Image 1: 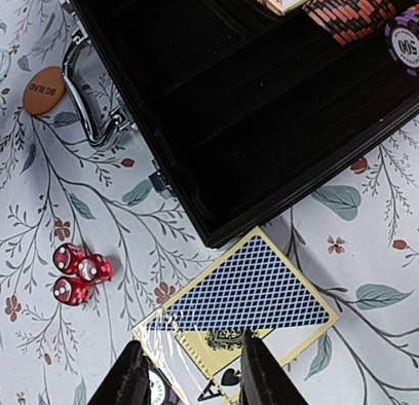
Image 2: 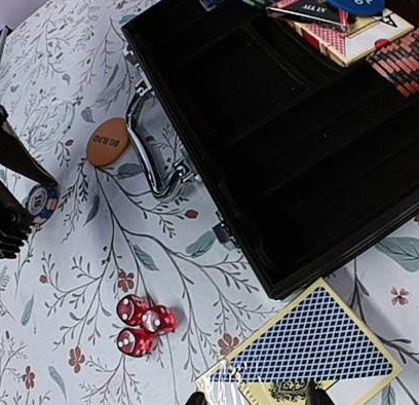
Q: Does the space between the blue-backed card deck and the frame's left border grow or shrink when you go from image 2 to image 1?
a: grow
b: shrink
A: b
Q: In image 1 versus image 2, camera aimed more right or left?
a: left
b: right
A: b
